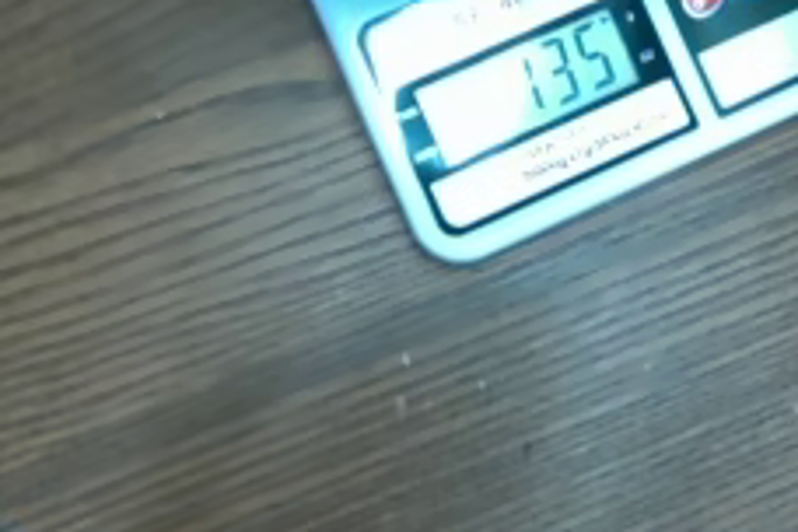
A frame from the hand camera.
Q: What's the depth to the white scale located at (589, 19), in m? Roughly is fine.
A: 0.28 m
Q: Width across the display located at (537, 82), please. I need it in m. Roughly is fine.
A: 0.02 m
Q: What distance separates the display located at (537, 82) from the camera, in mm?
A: 278 mm
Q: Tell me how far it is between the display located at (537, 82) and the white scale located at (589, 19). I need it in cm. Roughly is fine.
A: 2 cm
